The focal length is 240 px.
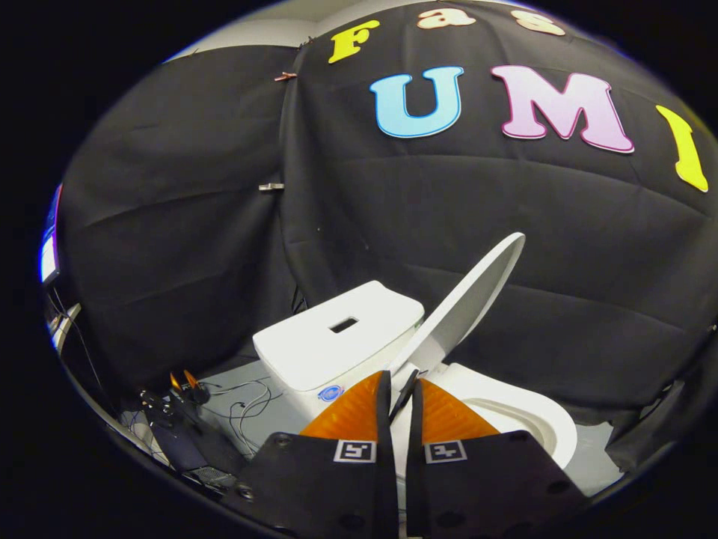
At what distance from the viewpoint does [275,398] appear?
0.978 metres

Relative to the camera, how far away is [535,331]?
1.877ft

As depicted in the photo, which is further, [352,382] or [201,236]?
[201,236]

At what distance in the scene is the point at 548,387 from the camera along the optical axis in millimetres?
564

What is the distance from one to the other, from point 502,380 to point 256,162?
1496 millimetres

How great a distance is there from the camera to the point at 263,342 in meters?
0.438

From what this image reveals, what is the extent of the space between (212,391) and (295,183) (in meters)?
1.334

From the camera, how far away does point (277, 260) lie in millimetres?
1206

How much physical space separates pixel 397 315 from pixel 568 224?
0.510 meters

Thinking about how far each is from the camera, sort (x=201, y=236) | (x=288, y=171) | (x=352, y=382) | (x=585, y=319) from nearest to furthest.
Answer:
(x=352, y=382), (x=585, y=319), (x=201, y=236), (x=288, y=171)

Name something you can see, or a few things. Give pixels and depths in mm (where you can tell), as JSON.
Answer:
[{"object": "toilet", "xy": [515, 419]}, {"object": "grey floor", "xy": [231, 408], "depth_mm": 910}, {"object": "cistern", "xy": [339, 340], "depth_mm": 446}]

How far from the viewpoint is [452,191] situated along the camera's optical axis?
0.642m

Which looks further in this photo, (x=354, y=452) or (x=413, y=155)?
(x=413, y=155)

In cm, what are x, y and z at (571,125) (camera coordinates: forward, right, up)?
(33.0, 50.8, 44.6)

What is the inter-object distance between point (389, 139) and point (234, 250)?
838mm

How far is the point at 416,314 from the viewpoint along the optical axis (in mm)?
528

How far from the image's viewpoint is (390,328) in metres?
0.482

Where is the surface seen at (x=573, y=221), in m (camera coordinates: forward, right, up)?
(0.429, 0.524, 0.151)
